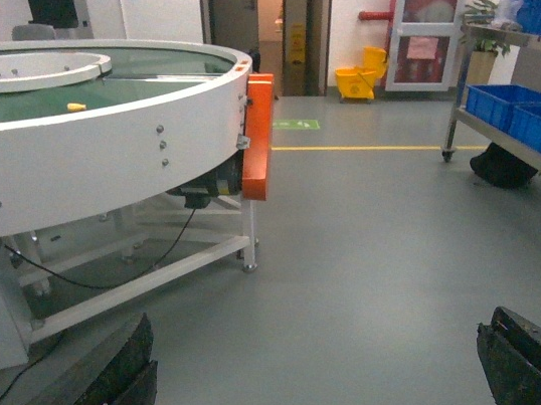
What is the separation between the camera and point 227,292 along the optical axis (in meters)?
1.646

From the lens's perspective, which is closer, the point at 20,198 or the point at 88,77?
the point at 20,198

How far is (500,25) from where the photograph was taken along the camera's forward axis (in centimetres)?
231.2

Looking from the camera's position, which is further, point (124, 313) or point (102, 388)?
point (124, 313)

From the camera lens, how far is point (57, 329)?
1273 millimetres

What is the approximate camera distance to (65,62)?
1782 mm

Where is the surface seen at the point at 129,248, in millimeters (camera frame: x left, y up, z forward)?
(613, -203, 1776)

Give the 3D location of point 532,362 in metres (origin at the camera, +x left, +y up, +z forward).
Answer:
(-0.054, -0.033, 0.080)

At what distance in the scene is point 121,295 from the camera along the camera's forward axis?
55.18 inches

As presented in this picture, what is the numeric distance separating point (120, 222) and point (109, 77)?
0.593m

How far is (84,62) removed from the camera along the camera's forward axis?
179.5cm

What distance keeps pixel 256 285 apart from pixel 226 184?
0.493 meters

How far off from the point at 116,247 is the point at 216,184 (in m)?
0.582

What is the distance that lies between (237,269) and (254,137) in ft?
2.124

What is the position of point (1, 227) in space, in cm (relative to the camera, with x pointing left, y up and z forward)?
(58.7, -5.6, 90.3)

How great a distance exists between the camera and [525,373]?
8.2 cm

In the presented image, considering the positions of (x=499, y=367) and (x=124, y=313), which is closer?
(x=499, y=367)

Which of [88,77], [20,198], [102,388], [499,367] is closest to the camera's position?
[102,388]

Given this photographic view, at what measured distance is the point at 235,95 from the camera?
1.308 metres

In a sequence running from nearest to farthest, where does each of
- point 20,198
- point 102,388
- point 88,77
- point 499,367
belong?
point 102,388, point 499,367, point 20,198, point 88,77

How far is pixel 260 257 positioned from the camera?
6.135 feet
